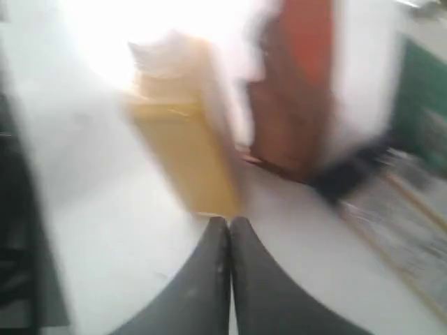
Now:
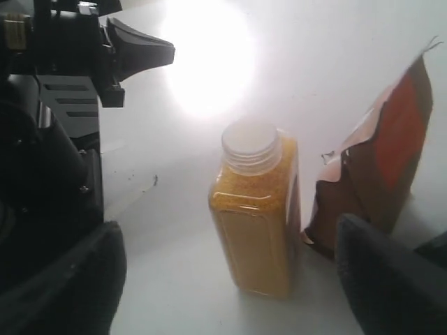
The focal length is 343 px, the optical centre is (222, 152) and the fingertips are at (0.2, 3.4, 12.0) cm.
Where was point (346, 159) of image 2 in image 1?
[266, 49]
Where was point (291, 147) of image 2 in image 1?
[200, 48]
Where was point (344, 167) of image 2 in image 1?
[266, 60]
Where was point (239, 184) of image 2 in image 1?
[158, 89]
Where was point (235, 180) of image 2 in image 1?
[151, 85]
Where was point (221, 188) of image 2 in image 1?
[138, 95]
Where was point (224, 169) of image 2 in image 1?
[139, 75]
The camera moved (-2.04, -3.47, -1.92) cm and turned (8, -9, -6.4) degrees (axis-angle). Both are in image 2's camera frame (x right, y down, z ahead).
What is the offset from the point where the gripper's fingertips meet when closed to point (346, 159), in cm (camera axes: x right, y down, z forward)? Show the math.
Match in image 1: (266, 49)
Lens distortion: small
Corrected for the turn = (266, 49) rotated by (-8, 9, 6.4) degrees = (329, 105)
Disparity in y = 105 − 159 = -54 px
Pixels from centre = 105 − 152 = -47 px
Depth = (focal length × move down − pixels from centre × move ahead) / disparity = (343 × (-3.47) − (-47) × (-1.92)) / (-54) = (-1190.21 − 90.24) / (-54) = -1280.45 / (-54) = 23.7 cm
Right of the camera = (x − centre x) × depth / focal length = (346 − 222) × 23.7 / 343 = 8.6 cm
Down from the camera = (y − centre y) × depth / focal length = (159 − 152) × 23.7 / 343 = 0.5 cm
From the fingertips = (right, down, depth) − fingertips = (8.6, 0.5, 23.7) − (0.2, 3.4, 12.0) = (8.4, -2.9, 11.7) cm
Between the fingers? no
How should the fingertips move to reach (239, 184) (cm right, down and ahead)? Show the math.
Match in image 1: (158, 89)
Lens distortion: small
Corrected for the turn = (158, 89) rotated by (-8, 9, 6.4) degrees = (218, 135)
Disparity in y = 135 − 184 = -49 px
Pixels from centre = 135 − 152 = -17 px
Depth = (focal length × move down − pixels from centre × move ahead) / disparity = (343 × (-3.47) − (-17) × (-1.92)) / (-49) = (-1190.21 − 32.64) / (-49) = -1222.85 / (-49) = 25.0 cm
Right of the camera = (x − centre x) × depth / focal length = (239 − 222) × 25.0 / 343 = 1.2 cm
Down from the camera = (y − centre y) × depth / focal length = (184 − 152) × 25.0 / 343 = 2.3 cm
From the fingertips = (right, down, depth) − fingertips = (1.2, 2.3, 25.0) − (0.2, 3.4, 12.0) = (1.0, -1.1, 13.0) cm
Between the fingers? no
